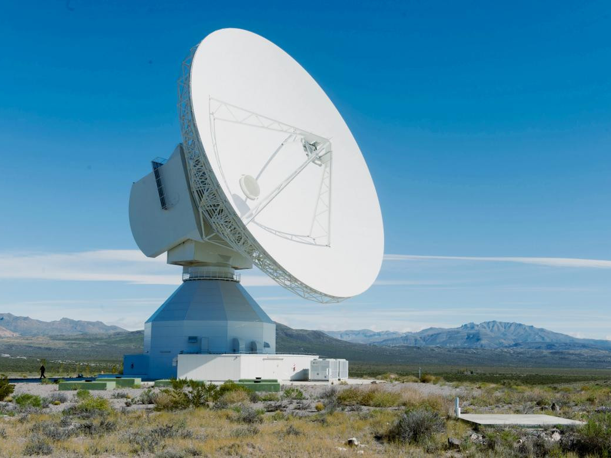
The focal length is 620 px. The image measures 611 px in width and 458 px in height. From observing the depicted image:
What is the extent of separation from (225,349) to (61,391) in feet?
32.5

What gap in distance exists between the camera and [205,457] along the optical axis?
40.7 feet

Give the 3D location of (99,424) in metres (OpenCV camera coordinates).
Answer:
(-5.38, 5.11, 16.25)

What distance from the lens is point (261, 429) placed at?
52.9 feet

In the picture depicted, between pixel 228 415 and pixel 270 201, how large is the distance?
1299 cm

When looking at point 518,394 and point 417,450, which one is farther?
point 518,394

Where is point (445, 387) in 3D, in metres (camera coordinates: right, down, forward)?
(8.43, 9.51, 37.27)

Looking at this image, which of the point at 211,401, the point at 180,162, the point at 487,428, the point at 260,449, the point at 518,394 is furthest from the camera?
the point at 180,162

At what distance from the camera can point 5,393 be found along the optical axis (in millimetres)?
24309

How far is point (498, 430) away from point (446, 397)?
9.86 metres

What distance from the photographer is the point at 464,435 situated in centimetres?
1498

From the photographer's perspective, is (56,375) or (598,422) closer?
(598,422)

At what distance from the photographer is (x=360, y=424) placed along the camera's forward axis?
16831 mm

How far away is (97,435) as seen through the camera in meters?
14.9

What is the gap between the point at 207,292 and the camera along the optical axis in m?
37.4

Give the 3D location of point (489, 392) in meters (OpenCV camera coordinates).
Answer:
(9.19, 8.17, 30.97)

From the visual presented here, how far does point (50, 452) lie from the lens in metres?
12.8

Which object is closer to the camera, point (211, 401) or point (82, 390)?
point (211, 401)

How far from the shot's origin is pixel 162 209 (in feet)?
112

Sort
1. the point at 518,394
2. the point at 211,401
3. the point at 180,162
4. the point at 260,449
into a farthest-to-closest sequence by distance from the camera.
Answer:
the point at 180,162 → the point at 518,394 → the point at 211,401 → the point at 260,449

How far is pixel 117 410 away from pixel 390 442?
1005 cm

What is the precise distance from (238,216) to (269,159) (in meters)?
5.46

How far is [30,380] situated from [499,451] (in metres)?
32.5
